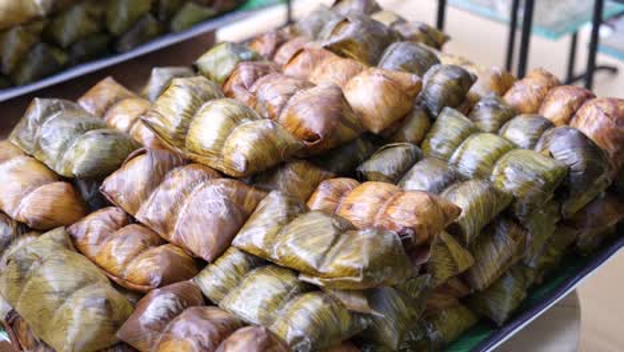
How far off is the banana leaf wrapped dessert near (328, 236) from whoever took this picture?
Approximately 94.6 cm
How far off is the spot at (55, 176) from whoever took this picture?
Approximately 108.5 cm
How far off is the green banana leaf wrapper near (71, 139) from whoever took this picture?
Approximately 107.9 cm
How far off is the spot at (487, 164) from whoever took this picture?
Approximately 107.7 cm
